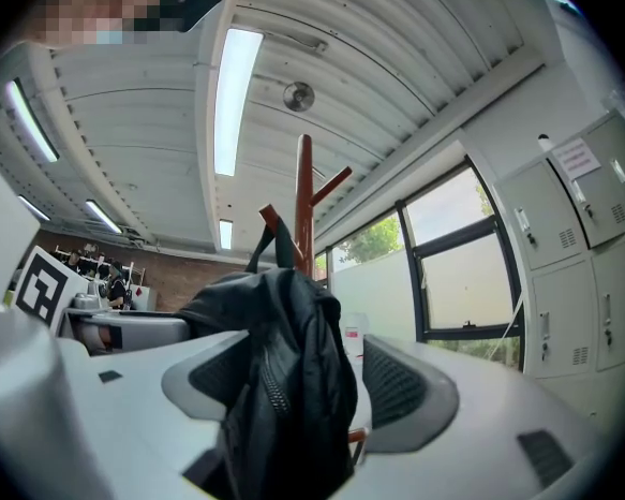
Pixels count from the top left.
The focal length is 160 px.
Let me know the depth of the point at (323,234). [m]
3.119
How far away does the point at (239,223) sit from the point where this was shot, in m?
3.006
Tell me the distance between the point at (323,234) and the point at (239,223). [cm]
167.2
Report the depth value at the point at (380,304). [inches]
79.2
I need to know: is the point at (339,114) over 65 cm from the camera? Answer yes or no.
Yes.
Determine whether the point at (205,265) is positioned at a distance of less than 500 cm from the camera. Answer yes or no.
Yes.
